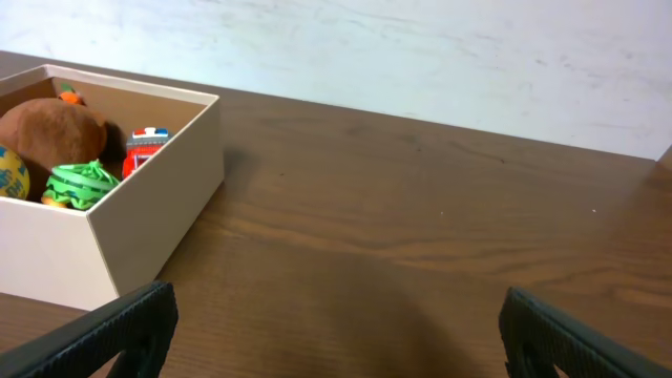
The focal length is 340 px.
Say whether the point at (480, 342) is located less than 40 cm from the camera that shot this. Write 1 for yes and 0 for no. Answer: 1
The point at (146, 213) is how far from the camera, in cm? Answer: about 24.5 cm
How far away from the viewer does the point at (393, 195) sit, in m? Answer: about 0.417 m
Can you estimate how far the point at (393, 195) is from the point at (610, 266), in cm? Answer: about 24.5 cm
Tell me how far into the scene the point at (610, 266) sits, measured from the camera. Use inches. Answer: about 14.4 in
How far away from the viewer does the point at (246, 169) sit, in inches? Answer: about 16.5 in
